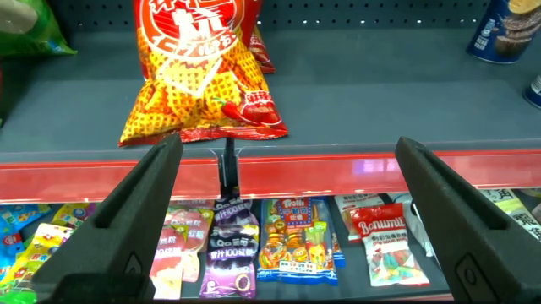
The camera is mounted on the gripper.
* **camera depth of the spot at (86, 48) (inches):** 15.1
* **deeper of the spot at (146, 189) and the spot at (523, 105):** spot at (523, 105)
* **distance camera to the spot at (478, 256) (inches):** 2.9
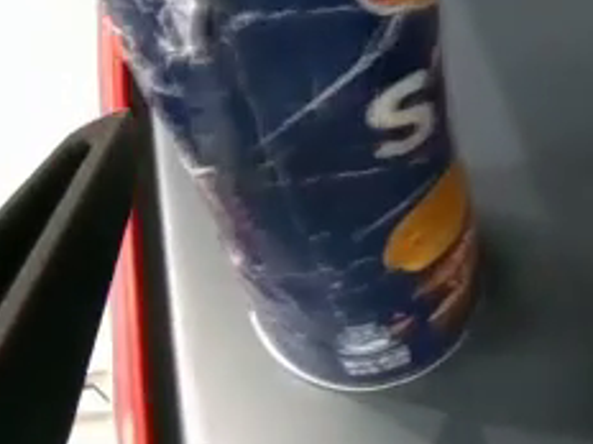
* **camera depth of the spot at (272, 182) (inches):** 4.8
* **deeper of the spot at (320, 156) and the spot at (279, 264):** spot at (279, 264)
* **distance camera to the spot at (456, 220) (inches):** 6.3
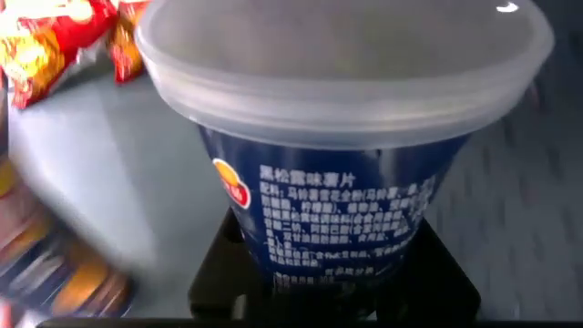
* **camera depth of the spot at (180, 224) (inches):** 12.4
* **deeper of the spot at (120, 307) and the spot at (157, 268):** spot at (157, 268)
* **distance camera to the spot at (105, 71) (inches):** 19.0
